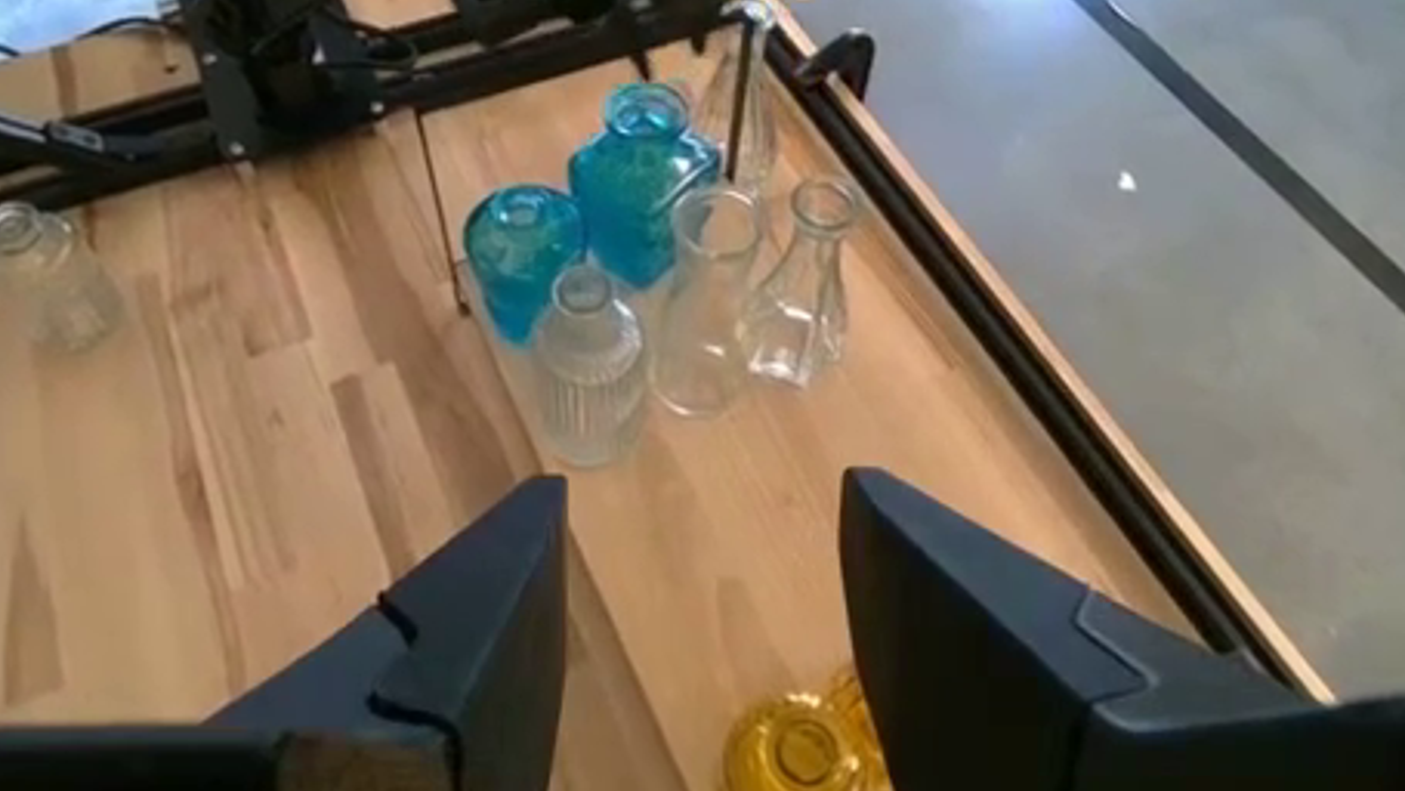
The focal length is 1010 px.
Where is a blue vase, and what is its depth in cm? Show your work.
Location: (520, 233)
Opposite edges: (484, 298), (555, 193)
Span in pixels = sqrt((555 - 484)**2 + (298 - 193)**2) = 127 px
True span ~ 7.0 cm
Depth = focal length * true span / span in pixels = 1010 * 7.0 / 127 = 55.7 cm
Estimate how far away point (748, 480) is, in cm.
56.5
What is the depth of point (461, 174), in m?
0.749
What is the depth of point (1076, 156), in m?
1.949
